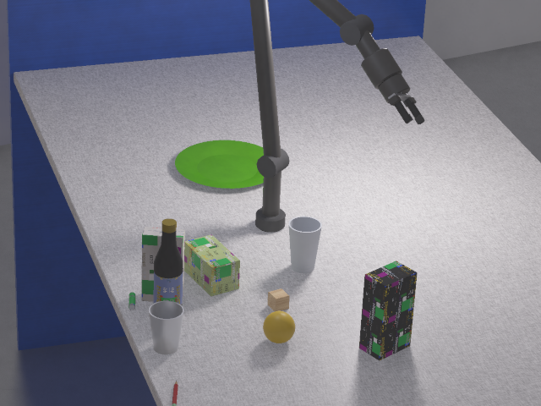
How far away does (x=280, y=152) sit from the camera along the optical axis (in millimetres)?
3980

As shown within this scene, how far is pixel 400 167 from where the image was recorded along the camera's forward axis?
4365 mm

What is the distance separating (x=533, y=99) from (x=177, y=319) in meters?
3.600

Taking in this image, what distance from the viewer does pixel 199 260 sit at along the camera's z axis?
3.805 metres

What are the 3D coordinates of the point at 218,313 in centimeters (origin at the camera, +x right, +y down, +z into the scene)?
(-11.0, 23.4, 373.5)

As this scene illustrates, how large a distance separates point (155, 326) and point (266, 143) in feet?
1.970

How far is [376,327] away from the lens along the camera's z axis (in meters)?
3.576

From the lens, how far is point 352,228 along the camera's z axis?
13.388 feet

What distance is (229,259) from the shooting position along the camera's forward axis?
3.792 metres

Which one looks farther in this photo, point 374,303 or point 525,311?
point 525,311

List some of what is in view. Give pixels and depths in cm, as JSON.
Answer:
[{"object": "plate", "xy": [221, 164], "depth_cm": 432.7}, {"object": "box", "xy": [211, 265], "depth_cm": 376.7}]

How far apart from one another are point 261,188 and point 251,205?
0.094 m

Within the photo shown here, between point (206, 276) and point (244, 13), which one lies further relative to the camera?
point (244, 13)

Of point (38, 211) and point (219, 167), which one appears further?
point (38, 211)

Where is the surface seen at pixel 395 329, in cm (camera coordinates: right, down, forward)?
(25.4, 25.8, 359.5)

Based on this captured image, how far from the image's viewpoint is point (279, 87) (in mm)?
4745

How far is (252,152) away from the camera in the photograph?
437.6 centimetres

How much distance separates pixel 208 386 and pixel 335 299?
432 millimetres
